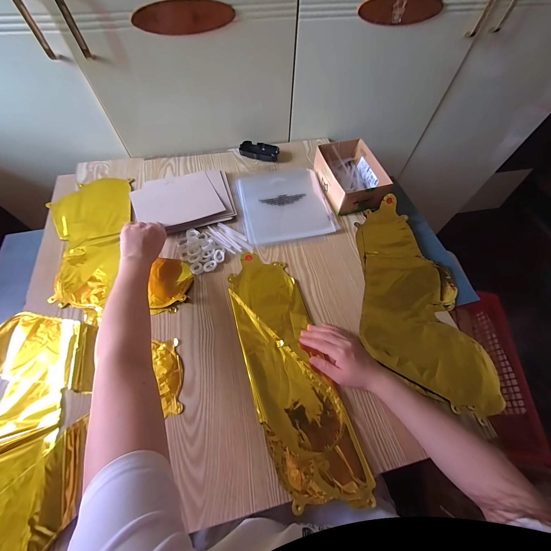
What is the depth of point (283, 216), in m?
0.594
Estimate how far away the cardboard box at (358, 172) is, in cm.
59.9
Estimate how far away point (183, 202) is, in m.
0.577
